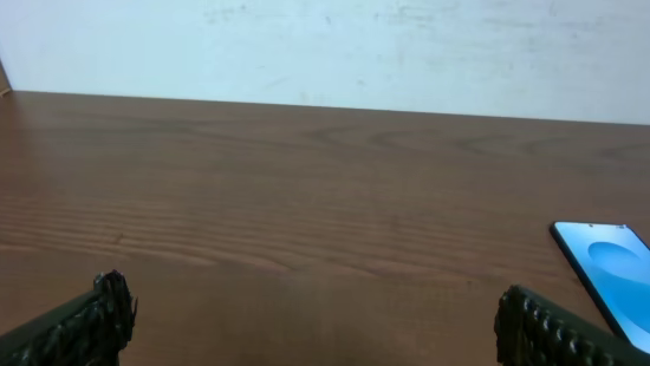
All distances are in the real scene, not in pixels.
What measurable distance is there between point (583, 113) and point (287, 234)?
524 mm

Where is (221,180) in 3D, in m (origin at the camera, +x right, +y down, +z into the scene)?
(-0.118, -0.004, 0.432)

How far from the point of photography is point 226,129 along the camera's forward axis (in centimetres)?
53.8

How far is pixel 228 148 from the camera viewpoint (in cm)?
49.6

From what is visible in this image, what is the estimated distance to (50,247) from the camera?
33.4 centimetres

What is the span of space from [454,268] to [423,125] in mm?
290

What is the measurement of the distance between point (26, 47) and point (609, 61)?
0.900 meters

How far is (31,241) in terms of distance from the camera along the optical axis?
0.338m

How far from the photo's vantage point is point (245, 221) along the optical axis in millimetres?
375

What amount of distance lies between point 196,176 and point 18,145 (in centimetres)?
25.7

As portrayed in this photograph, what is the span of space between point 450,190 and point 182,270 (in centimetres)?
29.3

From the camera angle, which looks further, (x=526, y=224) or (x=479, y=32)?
(x=479, y=32)

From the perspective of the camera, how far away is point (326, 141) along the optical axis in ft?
1.717

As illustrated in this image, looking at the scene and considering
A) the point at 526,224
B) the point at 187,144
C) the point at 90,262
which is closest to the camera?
the point at 90,262

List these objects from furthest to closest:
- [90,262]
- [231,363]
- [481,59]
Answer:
[481,59] > [90,262] > [231,363]

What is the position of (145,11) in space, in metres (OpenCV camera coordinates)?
(-0.269, -0.258, 0.558)

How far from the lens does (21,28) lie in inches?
22.91

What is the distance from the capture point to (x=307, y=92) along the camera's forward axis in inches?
24.05

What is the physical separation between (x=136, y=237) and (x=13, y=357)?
314mm

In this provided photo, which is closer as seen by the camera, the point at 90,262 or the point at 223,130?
the point at 90,262

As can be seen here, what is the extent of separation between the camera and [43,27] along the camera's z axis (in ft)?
1.899

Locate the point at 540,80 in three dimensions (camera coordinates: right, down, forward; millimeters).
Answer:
(324, -154, 580)

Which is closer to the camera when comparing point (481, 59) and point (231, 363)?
point (231, 363)
